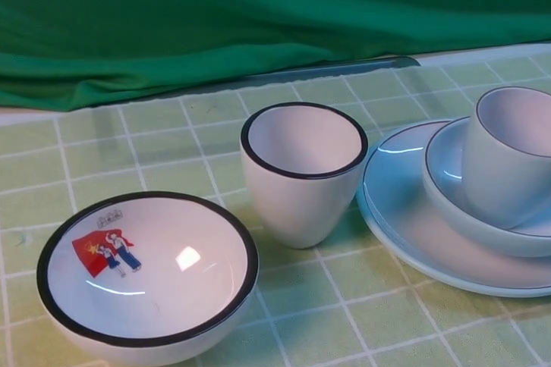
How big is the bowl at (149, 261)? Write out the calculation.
Real size ≈ 11.0 cm
Edges: (36, 279), (256, 279)
Size in the image = 256 - 36 = 220 px
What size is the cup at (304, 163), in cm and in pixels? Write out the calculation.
Real size ≈ 9.2 cm
Edges: (304, 102), (304, 248)
Size in the image = 248 - 102 = 146 px
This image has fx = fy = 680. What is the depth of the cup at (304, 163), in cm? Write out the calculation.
Distance = focal length * real size / size in the image = 680 * 9.2 / 146 = 42.8 cm
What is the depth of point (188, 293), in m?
0.399
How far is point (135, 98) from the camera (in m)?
0.550
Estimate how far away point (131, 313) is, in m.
0.387
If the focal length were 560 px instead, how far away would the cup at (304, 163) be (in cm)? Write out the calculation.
Distance = focal length * real size / size in the image = 560 * 9.2 / 146 = 35.3 cm
